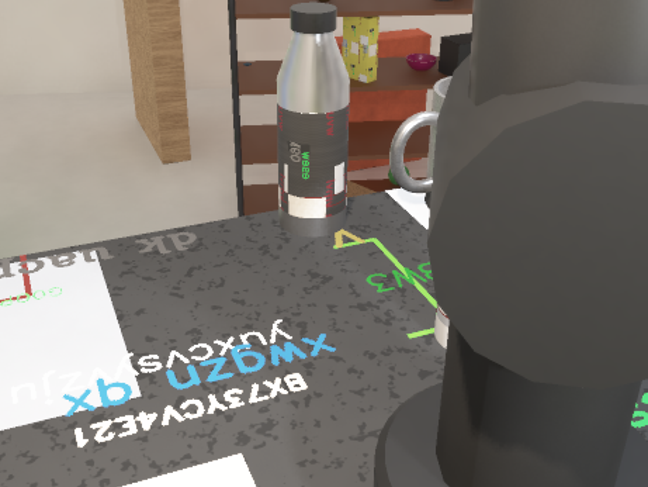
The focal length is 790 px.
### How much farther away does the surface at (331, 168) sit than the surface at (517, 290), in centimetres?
30.9 centimetres

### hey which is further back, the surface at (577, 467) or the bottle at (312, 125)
The bottle at (312, 125)

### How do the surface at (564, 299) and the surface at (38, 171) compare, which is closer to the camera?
The surface at (564, 299)

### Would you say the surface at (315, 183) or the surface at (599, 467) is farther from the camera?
The surface at (315, 183)

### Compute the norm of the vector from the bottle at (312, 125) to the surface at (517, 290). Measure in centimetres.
31.1 centimetres

